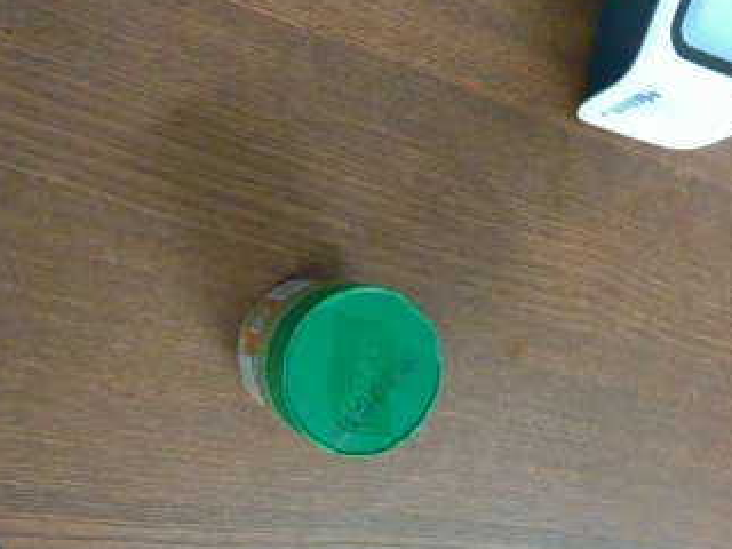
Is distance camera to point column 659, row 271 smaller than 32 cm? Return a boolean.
false

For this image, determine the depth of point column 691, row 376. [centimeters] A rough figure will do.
45 cm

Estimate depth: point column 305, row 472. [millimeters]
358 mm

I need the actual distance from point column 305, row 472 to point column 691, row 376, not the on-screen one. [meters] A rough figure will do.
0.25 m

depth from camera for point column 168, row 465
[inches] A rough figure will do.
13 in

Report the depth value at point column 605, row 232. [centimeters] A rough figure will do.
42 cm

